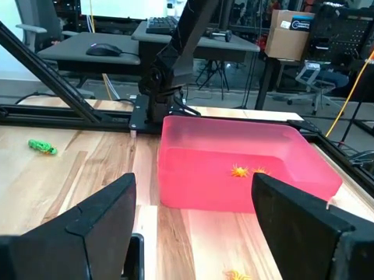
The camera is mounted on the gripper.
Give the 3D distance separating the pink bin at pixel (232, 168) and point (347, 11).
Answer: Approx. 195.3 centimeters
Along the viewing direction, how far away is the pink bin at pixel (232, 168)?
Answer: Approx. 47.2 centimeters
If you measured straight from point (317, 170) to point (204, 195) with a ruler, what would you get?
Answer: Approx. 18.6 centimeters
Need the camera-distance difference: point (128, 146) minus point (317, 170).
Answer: Approx. 9.9 centimeters
